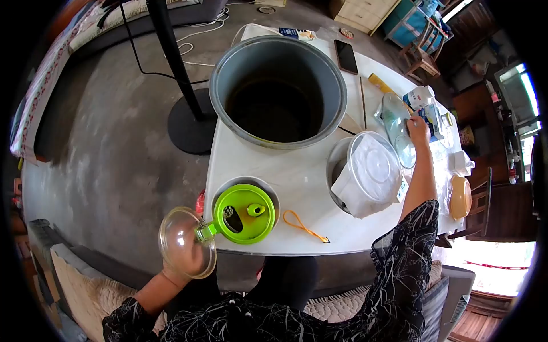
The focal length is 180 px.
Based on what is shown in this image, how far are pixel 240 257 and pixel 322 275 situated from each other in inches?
17.57

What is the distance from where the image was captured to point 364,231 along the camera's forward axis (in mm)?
426

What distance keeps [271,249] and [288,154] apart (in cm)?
22.2

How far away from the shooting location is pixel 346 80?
48.0cm

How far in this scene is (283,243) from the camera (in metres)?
0.378

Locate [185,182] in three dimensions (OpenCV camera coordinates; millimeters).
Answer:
(-436, 41, 772)

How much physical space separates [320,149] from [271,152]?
0.124 metres

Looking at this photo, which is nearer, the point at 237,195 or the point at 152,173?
the point at 237,195

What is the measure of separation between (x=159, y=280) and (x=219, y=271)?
21.80 inches

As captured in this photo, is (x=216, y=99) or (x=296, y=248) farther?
(x=296, y=248)

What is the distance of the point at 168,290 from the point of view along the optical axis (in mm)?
247

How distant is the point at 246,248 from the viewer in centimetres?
36.6

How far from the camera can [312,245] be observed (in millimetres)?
387

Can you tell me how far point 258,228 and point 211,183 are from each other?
195mm

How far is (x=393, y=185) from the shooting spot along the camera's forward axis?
30.1 centimetres

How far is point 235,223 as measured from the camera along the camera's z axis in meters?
0.264

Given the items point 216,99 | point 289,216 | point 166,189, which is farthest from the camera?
point 166,189

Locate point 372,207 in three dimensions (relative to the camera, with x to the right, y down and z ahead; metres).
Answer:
(0.184, 0.065, 0.297)

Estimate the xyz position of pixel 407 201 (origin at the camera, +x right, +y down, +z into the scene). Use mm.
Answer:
(275, 57, 292)

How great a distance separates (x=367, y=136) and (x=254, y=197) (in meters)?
0.252

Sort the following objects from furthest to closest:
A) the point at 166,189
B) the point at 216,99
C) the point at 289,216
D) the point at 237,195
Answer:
the point at 166,189 → the point at 289,216 → the point at 216,99 → the point at 237,195

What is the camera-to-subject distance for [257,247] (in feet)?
1.208
